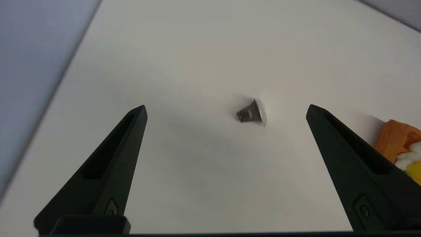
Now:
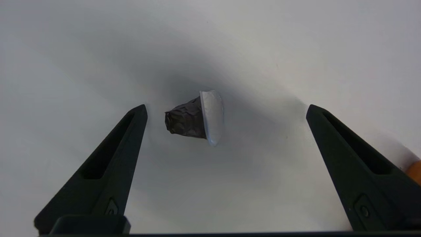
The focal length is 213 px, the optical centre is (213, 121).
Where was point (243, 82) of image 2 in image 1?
[272, 94]
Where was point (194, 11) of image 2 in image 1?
[242, 64]
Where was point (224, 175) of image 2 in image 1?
[271, 148]
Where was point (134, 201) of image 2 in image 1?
[221, 170]
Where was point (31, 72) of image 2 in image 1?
[167, 105]
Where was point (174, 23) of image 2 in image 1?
[233, 71]
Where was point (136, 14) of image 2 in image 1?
[215, 70]
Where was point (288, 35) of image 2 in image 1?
[291, 67]
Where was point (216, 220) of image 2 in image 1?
[270, 178]
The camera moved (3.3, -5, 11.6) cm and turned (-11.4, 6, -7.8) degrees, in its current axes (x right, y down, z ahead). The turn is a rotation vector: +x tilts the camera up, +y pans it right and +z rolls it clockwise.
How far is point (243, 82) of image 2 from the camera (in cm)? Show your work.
Match in image 1: (272, 94)
Lens distortion: small
Corrected for the turn = (272, 94) rotated by (11.4, -6, 7.8) degrees = (257, 58)
Disparity in y = 58 − 82 = -24 px
Pixels from centre = 58 − 121 = -63 px
Depth = (focal length × move down − pixels from centre × move ahead) / disparity = (213 × (-5) − (-63) × 11.6) / (-24) = (-1065 − (-730.8)) / (-24) = -334.2 / (-24) = 13.9 cm
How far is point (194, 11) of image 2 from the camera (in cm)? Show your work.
Match in image 1: (242, 64)
Lens distortion: small
Corrected for the turn = (242, 64) rotated by (11.4, -6, 7.8) degrees = (232, 20)
Disparity in x = 232 − 194 = 38 px
Pixels from centre = 232 − 213 = 19 px
Depth = (focal length × move right − pixels from centre × move ahead) / disparity = (213 × 3.3 − 19 × 11.6) / 38 = (702.9 − 220.4) / 38 = 482.5 / 38 = 12.7 cm
